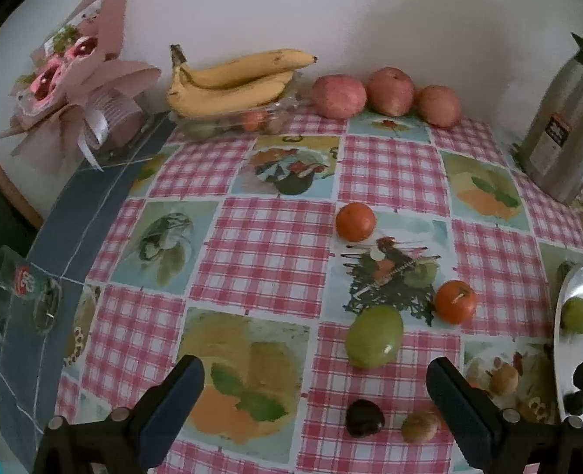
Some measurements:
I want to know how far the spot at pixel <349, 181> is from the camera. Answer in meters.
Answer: 0.286 m
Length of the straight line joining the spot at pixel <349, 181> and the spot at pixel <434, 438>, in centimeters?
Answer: 26.1 cm
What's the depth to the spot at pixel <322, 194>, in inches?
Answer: 11.0 in
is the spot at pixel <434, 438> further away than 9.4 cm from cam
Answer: yes
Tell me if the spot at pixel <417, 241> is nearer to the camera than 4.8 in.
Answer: no
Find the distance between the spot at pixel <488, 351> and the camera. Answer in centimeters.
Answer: 16.7 cm
